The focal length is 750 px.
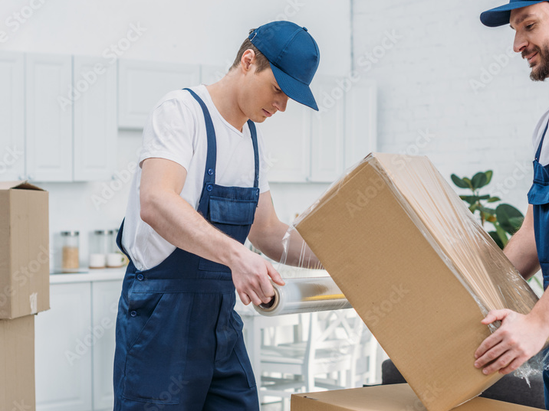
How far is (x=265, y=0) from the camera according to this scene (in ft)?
18.8

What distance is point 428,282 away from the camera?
131cm

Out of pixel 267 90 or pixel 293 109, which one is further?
pixel 293 109

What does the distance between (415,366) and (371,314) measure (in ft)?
0.39

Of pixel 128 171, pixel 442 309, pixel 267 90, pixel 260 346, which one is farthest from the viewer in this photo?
pixel 128 171

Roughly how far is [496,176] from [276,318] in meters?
1.86

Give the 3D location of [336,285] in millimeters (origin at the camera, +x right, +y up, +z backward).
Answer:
(125, -161, -1525)

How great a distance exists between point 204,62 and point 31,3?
124cm

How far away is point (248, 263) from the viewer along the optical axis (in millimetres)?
1518

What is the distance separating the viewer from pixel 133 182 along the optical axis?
187cm

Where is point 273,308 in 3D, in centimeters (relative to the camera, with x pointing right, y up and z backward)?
(0, -21, -151)

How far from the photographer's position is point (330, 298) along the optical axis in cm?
161

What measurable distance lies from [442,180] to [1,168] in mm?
3280

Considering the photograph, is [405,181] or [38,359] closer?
[405,181]

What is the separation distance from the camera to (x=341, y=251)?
1.37 meters

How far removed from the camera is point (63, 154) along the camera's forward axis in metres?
4.53

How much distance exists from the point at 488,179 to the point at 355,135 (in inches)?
66.9

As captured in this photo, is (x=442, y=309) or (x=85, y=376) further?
(x=85, y=376)

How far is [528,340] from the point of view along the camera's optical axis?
4.37ft

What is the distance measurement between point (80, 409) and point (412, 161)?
340 cm

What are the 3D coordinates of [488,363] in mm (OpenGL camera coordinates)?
(373, -275, -1303)

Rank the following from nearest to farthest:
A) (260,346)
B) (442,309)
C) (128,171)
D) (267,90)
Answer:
(442,309)
(267,90)
(260,346)
(128,171)

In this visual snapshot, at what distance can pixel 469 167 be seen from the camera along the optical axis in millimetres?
5210
